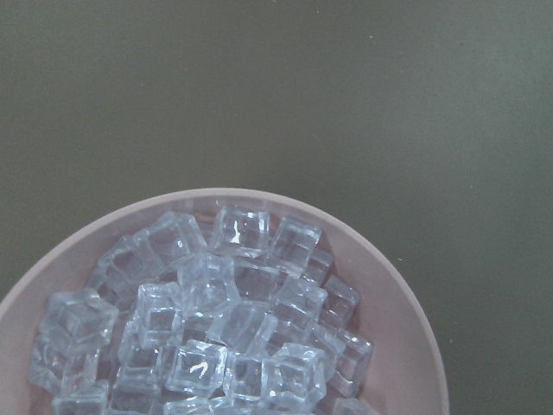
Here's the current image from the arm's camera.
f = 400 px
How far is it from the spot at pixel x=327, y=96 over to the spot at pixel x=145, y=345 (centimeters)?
19.8 cm
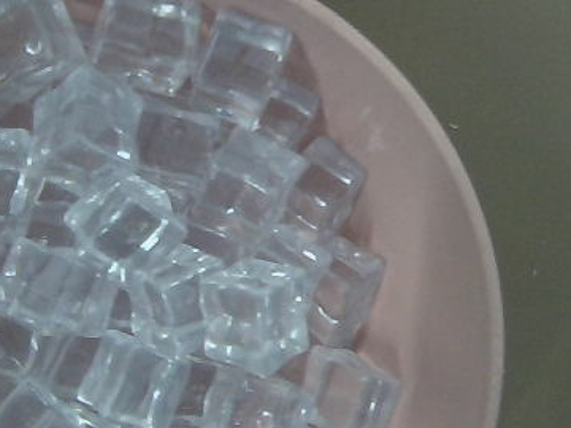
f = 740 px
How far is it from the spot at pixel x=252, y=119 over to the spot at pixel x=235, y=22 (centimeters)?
2.7 cm
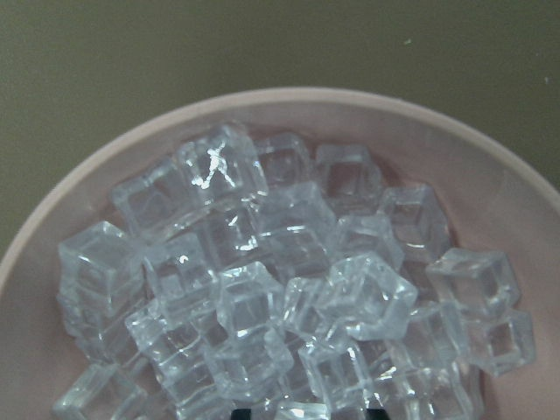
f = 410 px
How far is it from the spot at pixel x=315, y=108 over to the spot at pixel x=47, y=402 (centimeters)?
14.2 cm
